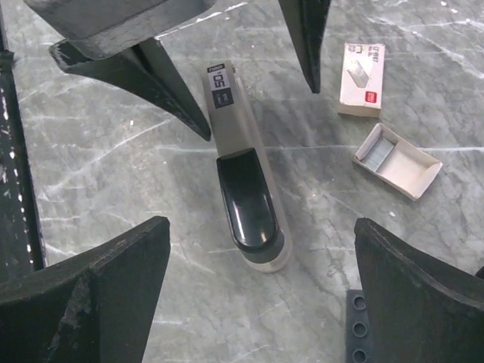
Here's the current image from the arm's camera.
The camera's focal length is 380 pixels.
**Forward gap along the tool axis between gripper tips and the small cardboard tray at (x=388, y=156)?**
106 mm

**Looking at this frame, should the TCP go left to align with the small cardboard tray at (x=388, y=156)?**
Nope

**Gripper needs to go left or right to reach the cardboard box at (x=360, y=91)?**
Right

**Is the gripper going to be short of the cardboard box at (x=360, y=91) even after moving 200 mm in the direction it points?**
Nope

